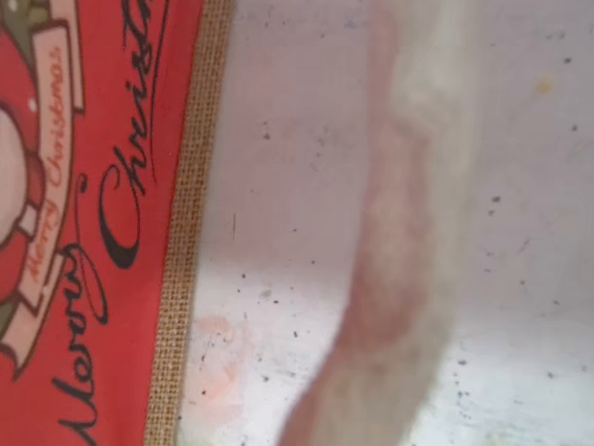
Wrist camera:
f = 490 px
* **pixel column 91, row 51/pixel column 522, row 119 closer to camera:** pixel column 91, row 51
* **pixel column 493, row 387 depth from viewpoint:** 19.0 cm
* **Euclidean pixel column 406, row 205–pixel column 91, row 51:** 12.0 cm
* **distance camera to pixel column 139, row 422:** 18.4 cm
* **depth at pixel column 456, row 10:** 20.5 cm
* **camera range to pixel column 184, row 199:** 20.1 cm
